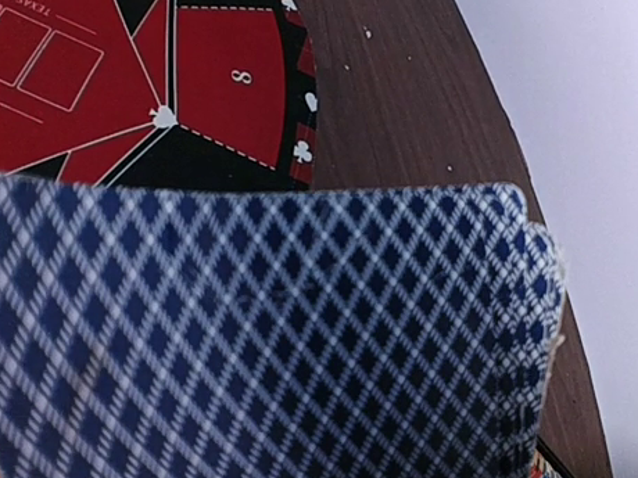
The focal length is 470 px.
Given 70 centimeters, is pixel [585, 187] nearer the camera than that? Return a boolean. true
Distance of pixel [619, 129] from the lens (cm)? 38.5
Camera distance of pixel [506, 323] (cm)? 5.9
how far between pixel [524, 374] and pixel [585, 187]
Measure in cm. 44.6
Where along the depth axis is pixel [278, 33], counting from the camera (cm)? 32.1
